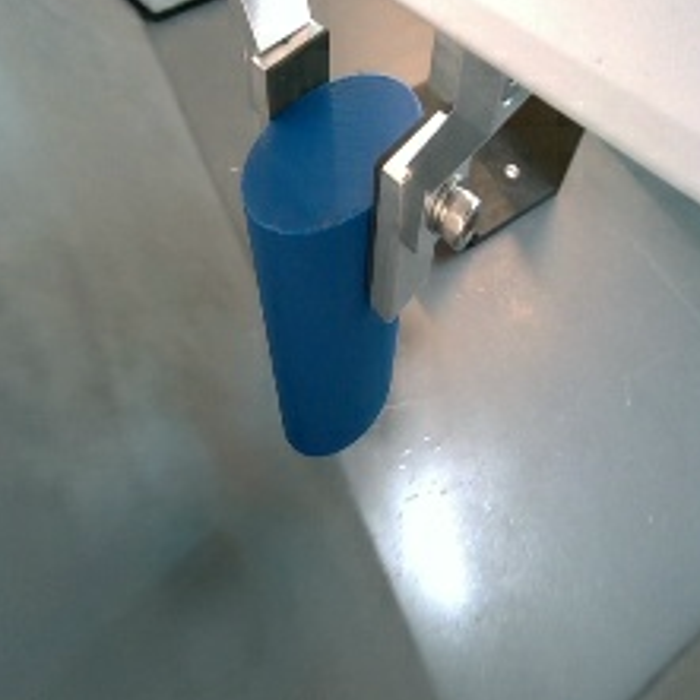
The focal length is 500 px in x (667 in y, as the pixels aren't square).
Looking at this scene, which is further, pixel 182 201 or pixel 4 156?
pixel 182 201

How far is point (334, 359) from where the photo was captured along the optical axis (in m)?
0.148

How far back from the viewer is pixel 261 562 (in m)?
0.204

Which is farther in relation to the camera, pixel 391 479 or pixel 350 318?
pixel 391 479

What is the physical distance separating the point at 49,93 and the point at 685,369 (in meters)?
0.406

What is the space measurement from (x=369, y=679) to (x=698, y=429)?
0.756 feet

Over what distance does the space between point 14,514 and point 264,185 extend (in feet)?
0.361

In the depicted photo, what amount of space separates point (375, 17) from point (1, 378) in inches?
15.49

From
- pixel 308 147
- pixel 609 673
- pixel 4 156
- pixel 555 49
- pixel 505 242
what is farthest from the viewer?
pixel 505 242

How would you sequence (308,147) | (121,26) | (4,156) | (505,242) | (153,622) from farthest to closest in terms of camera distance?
(121,26) > (505,242) > (4,156) > (153,622) > (308,147)

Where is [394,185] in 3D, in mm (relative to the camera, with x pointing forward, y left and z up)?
(108, -10, 27)

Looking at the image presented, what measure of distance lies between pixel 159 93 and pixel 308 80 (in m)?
0.280

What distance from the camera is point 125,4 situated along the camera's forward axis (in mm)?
415

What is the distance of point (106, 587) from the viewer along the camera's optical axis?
0.155 m

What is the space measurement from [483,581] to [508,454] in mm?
58

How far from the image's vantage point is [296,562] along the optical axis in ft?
0.713

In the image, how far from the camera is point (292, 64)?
132mm

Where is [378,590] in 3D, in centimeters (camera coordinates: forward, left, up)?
(24.7, -1.4, -8.9)

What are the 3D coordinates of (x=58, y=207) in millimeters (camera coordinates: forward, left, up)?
(227, 140, 51)

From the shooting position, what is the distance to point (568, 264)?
34.8 cm

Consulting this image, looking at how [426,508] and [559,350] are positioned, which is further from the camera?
[559,350]

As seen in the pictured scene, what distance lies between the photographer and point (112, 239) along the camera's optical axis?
0.792 feet

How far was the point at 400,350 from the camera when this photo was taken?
0.317 meters
